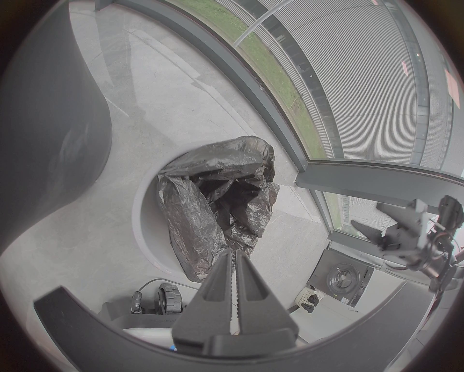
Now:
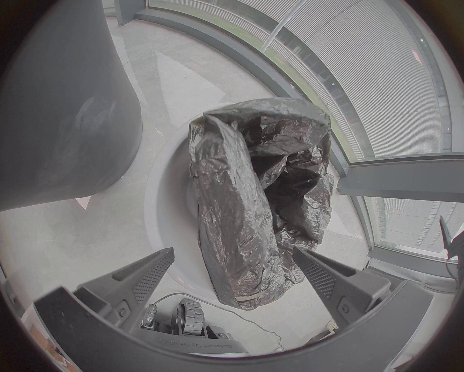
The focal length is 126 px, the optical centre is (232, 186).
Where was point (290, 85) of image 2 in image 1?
[260, 86]
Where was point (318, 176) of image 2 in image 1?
[259, 189]
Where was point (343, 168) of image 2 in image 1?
[302, 165]
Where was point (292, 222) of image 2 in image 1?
[240, 221]
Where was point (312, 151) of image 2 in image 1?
[255, 171]
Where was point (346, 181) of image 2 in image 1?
[304, 176]
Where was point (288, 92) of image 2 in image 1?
[256, 94]
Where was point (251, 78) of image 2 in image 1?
[222, 77]
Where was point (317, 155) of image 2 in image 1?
[259, 174]
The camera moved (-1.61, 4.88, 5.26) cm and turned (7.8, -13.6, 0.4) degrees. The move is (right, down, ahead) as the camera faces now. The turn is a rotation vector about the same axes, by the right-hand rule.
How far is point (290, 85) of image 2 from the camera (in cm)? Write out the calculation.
In image 1: (260, 86)
Lens distortion: too large to triangulate
Estimated depth ≈ 37.6 cm
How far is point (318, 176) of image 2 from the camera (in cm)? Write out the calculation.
In image 1: (259, 189)
Lens distortion: too large to triangulate
Estimated depth ≈ 15.1 cm
